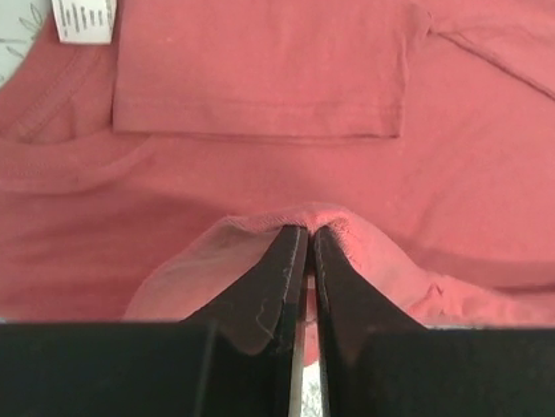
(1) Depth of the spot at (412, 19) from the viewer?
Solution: about 0.355 m
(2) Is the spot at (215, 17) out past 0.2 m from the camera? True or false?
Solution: true
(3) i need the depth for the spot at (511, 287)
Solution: about 0.441 m
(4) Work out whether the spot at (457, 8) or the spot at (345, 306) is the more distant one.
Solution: the spot at (457, 8)
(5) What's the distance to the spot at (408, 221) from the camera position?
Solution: about 0.381 m
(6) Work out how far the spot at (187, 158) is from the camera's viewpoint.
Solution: about 0.296 m
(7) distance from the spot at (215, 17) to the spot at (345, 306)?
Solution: about 0.242 m
